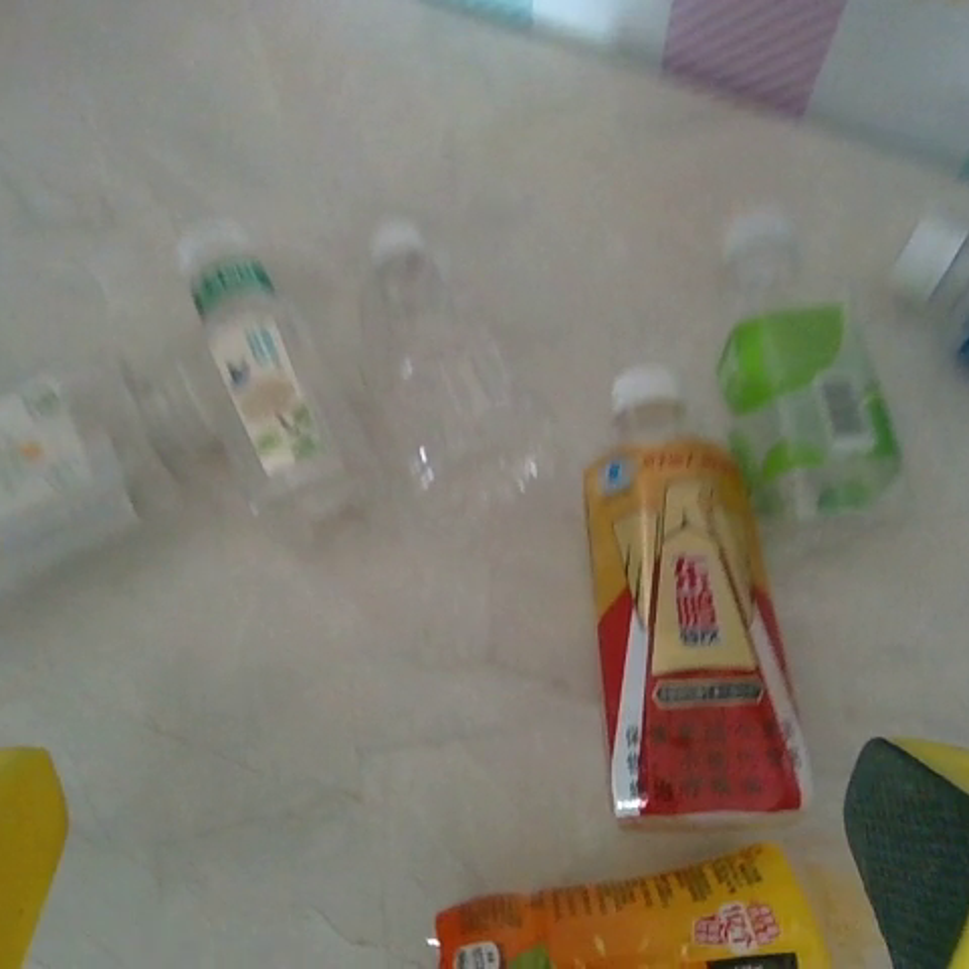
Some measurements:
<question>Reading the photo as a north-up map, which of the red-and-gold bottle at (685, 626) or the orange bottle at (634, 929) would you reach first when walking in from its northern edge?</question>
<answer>the red-and-gold bottle</answer>
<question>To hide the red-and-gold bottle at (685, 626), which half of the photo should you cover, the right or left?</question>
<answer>right</answer>
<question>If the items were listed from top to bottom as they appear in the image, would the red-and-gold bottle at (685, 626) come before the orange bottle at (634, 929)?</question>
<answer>yes</answer>
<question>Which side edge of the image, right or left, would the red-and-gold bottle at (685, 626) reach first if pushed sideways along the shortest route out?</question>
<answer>right</answer>
